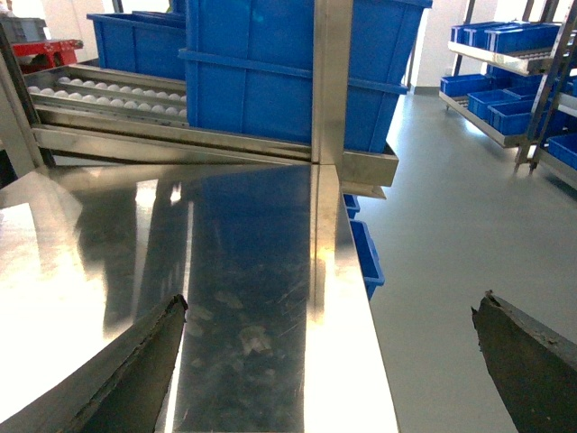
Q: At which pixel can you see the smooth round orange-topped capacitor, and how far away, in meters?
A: I can't tell, because I don't see any smooth round orange-topped capacitor.
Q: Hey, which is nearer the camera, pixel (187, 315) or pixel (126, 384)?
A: Pixel (126, 384).
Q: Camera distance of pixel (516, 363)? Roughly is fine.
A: 0.08 m.
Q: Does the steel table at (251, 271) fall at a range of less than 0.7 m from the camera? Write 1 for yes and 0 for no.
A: 1
